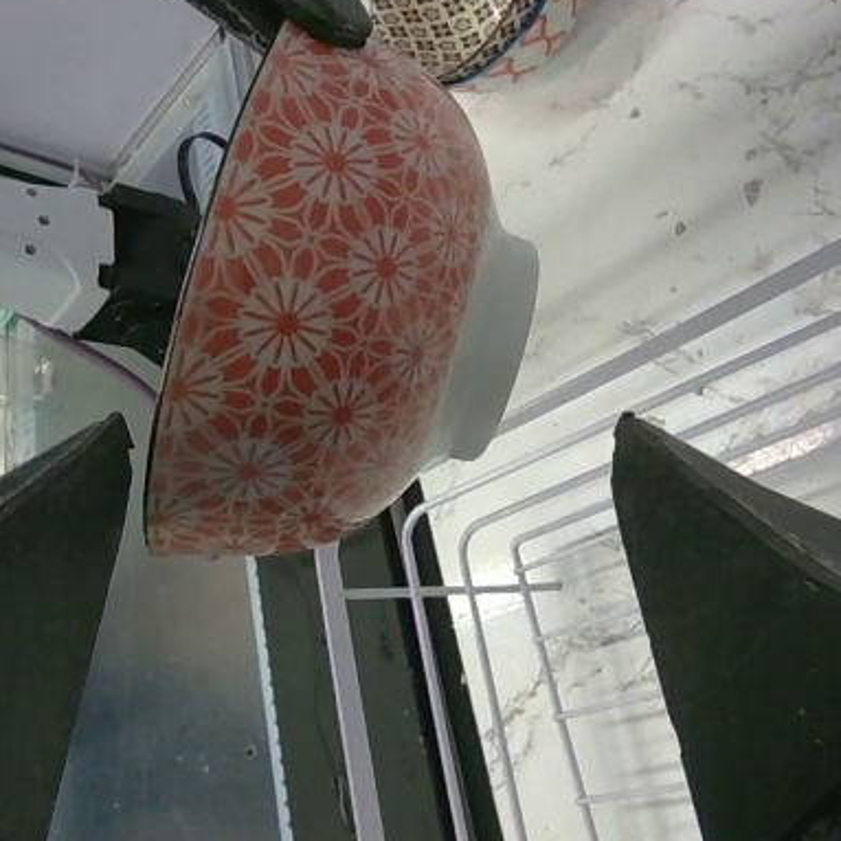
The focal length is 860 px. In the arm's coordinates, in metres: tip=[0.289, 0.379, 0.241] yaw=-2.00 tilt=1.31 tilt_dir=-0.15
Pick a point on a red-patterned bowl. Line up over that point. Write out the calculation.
Red-patterned bowl: at (352, 326)
Going straight down, the gripper lands at: (369, 442)
Error right in the image ~ 0.016 m
Error up in the image ~ 0.014 m
Image right, in the arm's axes = (cos(yaw), sin(yaw)) = (cos(-2.00), sin(-2.00)) = (-0.416, -0.909)
Image up, in the arm's axes = (-sin(yaw), cos(yaw)) = (0.909, -0.416)
Move = error right * image right + error up * image up = 0.016 * (-0.416, -0.909) + 0.014 * (0.909, -0.416) = (0.006, -0.020) m
Goal = tip + move = (0.289, 0.379) + (0.006, -0.020) = (0.295, 0.359) m
Length of the move = sqrt(0.006**2 + (-0.020)**2) = 0.021 m
Lined up already (within 0.02 m)? 0.021 >= 0.02, so no
